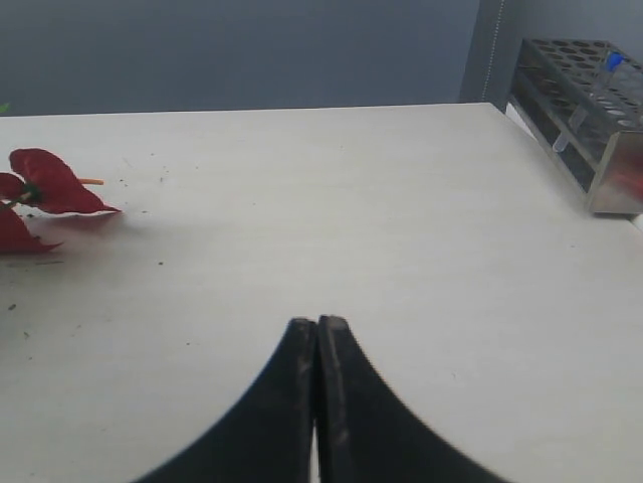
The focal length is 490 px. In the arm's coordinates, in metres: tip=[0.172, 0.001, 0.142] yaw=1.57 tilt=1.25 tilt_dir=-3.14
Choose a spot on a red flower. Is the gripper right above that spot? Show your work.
Red flower: pixel (52, 188)
Where the gripper would land: below the image
Gap right in the image ≈ -0.213 m
Gap up in the image ≈ 0.258 m
Image right, in the arm's axes = (cos(yaw), sin(yaw)) = (cos(1.57), sin(1.57)) = (0.001, 1.000)
Image up, in the arm's axes = (-sin(yaw), cos(yaw)) = (-1.000, 0.001)
Move = gap right × image right + gap up × image up = -0.213 × (0.001, 1.000) + 0.258 × (-1.000, 0.001) = (-0.258, -0.213) m
Goal = tip + move = (0.172, 0.001) + (-0.258, -0.213) = (-0.086, -0.212) m
Distance to move = √((-0.258)² + (-0.213)²) = 0.335 m
Lined up (within 0.02 m)? 0.335 ≥ 0.02, so no
